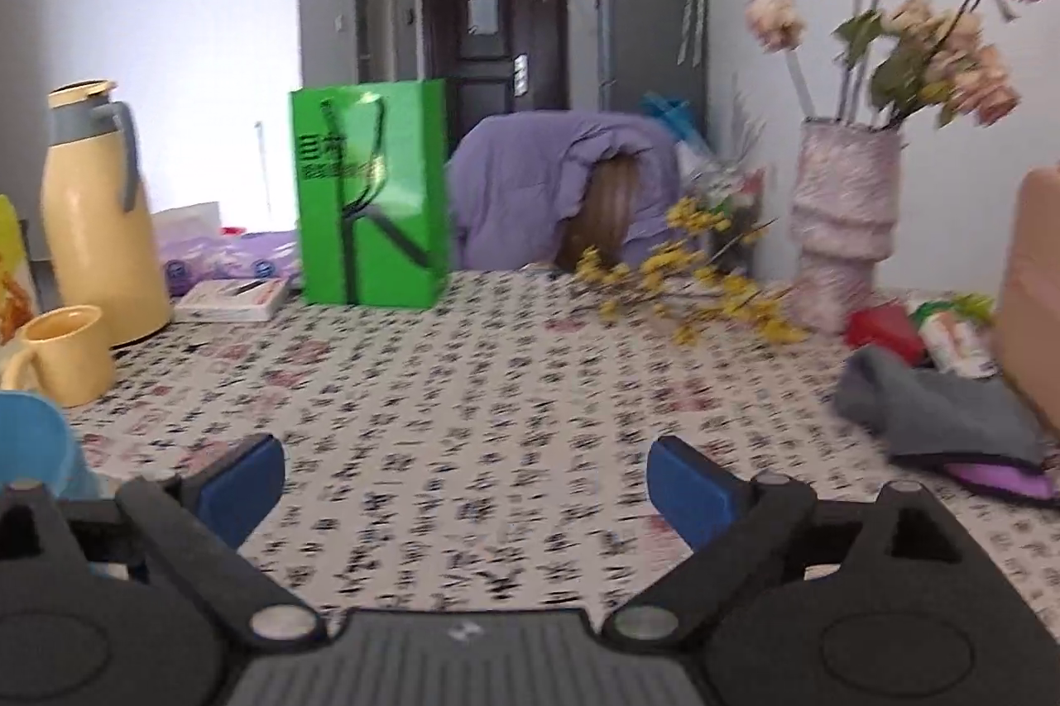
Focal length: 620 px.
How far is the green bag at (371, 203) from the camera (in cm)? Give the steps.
Physical size ~ 26.7 cm
Opposite edges: (366, 84), (377, 305)
Size in the image = sqrt((377 - 366)**2 + (305 - 84)**2) = 221 px
Depth = focal length * physical size / size in the image = 620 * 26.7 / 221 = 74.9 cm
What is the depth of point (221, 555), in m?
0.067
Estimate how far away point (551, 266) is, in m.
1.366
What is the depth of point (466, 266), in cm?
140.0
